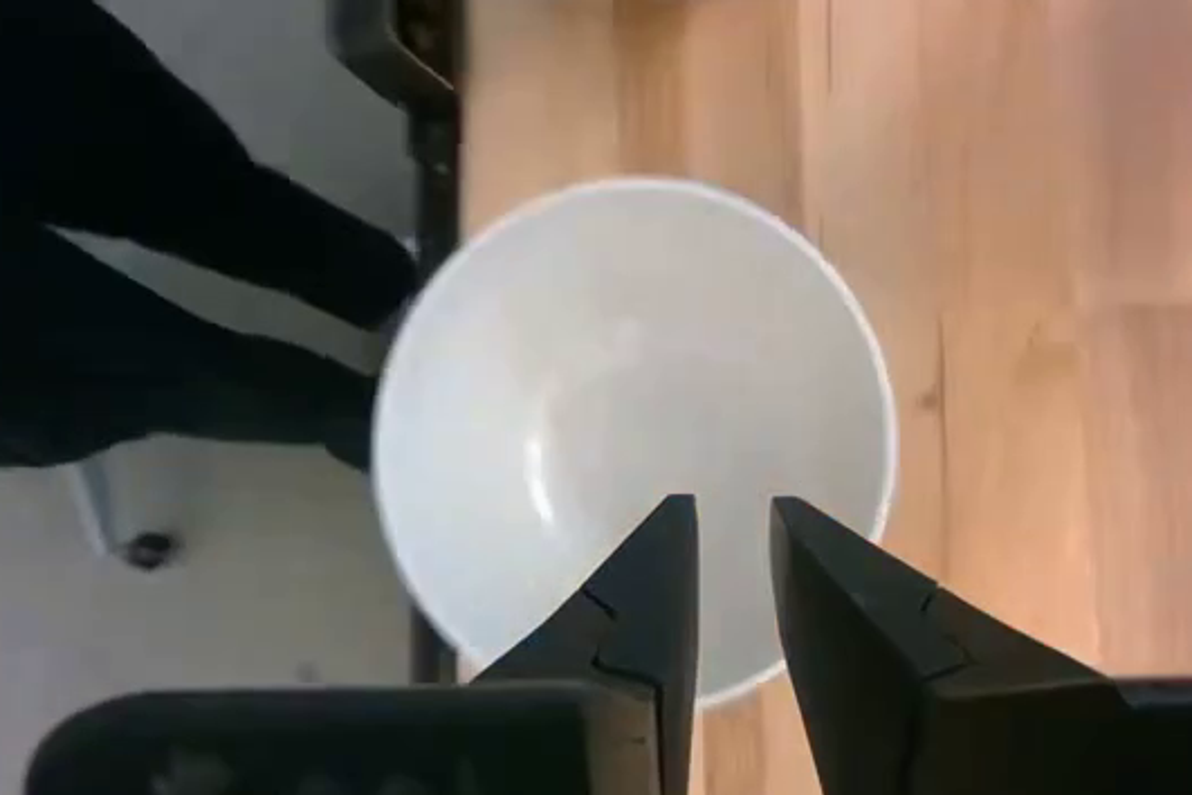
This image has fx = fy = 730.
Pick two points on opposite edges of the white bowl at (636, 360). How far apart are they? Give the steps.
Physical size: about 15.1 cm
Edge pixels: (383, 388), (893, 480)
Size in pixels = sqrt((893 - 383)^2 + (480 - 388)^2) = 518 px
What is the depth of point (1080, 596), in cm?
24.4
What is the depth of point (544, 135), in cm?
30.3
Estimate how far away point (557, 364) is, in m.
0.267
